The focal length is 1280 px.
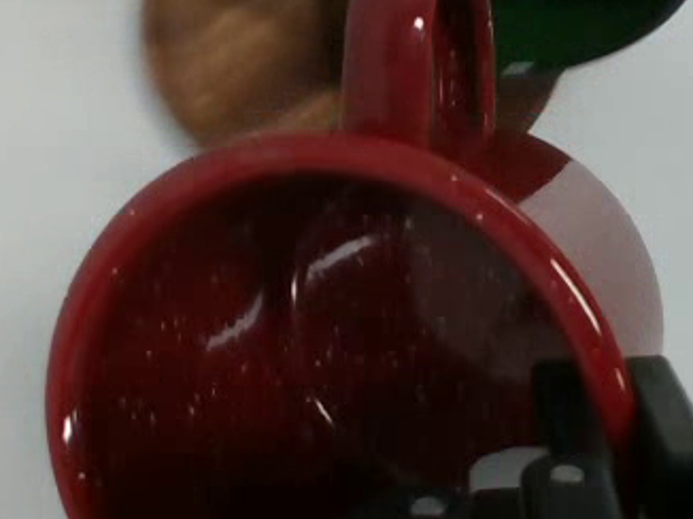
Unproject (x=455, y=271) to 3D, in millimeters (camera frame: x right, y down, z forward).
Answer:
(21, 2, 240)

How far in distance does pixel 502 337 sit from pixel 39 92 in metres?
0.262

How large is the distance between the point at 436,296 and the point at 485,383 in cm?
1.9

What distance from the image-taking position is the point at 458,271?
0.240 metres

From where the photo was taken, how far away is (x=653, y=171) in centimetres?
44.8

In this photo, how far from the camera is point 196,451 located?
0.234 m

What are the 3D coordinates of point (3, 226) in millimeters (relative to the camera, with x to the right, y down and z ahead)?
(-115, -11, 437)

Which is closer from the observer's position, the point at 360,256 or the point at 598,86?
the point at 360,256

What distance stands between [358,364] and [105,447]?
2.21 inches

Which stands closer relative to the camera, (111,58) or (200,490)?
(200,490)

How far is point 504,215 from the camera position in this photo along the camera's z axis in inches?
6.86

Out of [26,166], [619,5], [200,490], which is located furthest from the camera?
[26,166]

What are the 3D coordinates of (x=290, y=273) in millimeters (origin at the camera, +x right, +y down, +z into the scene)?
(-11, 3, 246)

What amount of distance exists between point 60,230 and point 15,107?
4.8 centimetres

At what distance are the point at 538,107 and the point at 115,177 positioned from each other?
0.478 feet

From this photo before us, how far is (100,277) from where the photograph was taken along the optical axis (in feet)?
0.658

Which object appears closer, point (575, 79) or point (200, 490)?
point (200, 490)

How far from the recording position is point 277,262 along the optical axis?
243mm

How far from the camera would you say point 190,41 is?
451 mm

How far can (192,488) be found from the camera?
0.756 feet

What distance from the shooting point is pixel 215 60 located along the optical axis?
44.8 cm

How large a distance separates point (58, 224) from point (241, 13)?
9.7 centimetres

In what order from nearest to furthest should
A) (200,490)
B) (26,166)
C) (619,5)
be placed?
1. (200,490)
2. (619,5)
3. (26,166)
